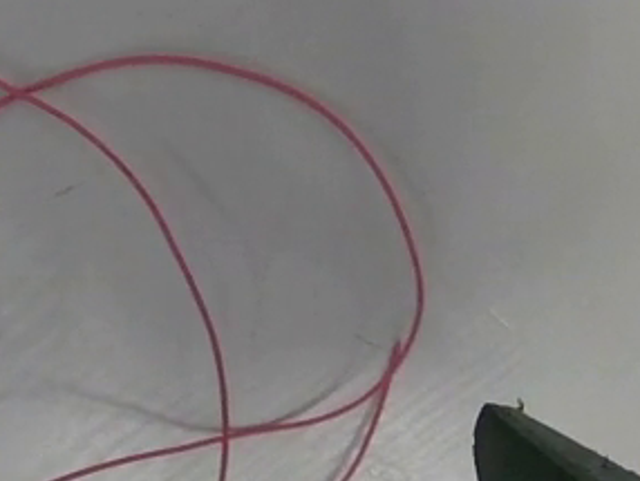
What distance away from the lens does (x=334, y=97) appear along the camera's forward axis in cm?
16.2

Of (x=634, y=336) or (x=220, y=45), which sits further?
(x=634, y=336)

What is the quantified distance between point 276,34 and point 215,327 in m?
0.06

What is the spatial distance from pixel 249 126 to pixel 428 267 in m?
0.04

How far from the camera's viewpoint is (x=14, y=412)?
166 mm

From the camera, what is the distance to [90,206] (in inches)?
6.29

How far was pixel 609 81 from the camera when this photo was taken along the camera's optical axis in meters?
0.17

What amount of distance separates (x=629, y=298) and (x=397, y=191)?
0.174 ft

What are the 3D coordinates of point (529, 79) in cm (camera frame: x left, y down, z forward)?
(-3.7, -2.9, 16.7)

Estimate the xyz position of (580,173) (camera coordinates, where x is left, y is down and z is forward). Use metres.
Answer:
(-0.049, -0.012, 0.173)

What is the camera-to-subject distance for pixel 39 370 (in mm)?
165

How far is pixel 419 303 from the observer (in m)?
0.17

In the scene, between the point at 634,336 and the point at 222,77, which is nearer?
the point at 222,77

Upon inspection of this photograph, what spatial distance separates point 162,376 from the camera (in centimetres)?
16.9

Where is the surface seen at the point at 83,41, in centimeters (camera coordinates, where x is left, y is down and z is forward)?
(4.1, -3.5, 15.3)

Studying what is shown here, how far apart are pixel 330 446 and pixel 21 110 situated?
0.09m

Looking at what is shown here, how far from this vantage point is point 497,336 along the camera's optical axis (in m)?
0.18

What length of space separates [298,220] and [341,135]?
0.057 ft

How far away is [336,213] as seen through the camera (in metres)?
0.17

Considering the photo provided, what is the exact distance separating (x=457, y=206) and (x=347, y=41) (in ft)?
0.12
